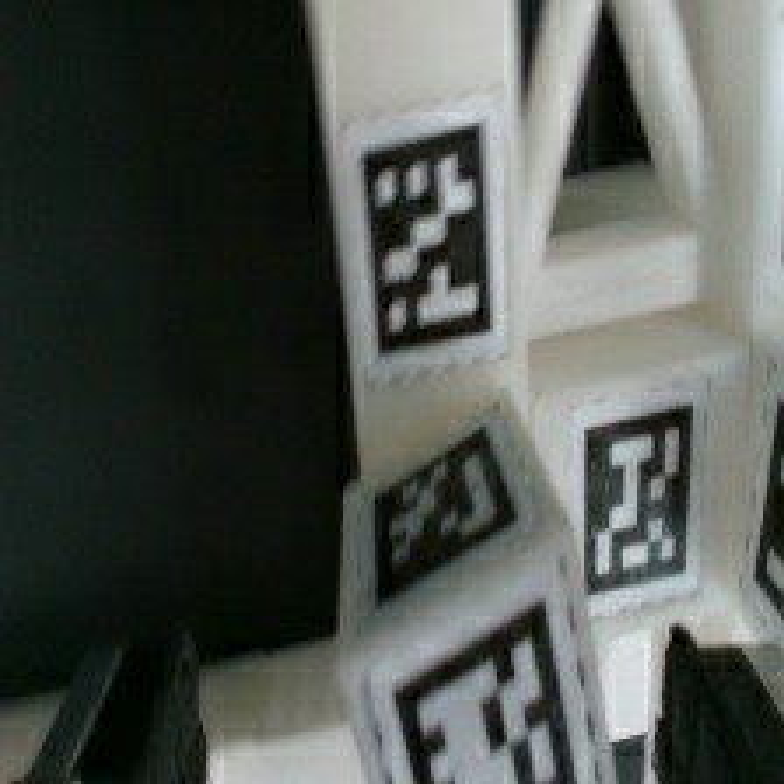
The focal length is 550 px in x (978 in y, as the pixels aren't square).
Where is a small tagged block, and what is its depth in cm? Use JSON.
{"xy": [467, 652], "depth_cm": 7.2}
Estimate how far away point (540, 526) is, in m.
0.07
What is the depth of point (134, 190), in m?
0.18
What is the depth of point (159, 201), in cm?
18.2
